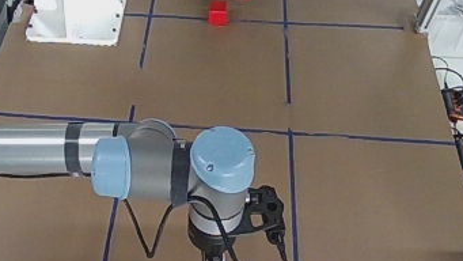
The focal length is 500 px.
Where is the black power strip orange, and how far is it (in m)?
(455, 99), 1.387 m
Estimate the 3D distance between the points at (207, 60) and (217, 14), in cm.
15.2
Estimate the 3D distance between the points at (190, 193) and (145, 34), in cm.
93.0
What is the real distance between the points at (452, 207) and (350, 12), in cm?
66.1
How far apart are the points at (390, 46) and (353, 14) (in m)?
0.160
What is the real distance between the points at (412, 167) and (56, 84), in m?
0.916
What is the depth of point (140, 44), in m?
1.410
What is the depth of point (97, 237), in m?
1.081
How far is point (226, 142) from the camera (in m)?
0.584
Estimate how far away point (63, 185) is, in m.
1.152
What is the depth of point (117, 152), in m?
0.594
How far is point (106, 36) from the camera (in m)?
1.410
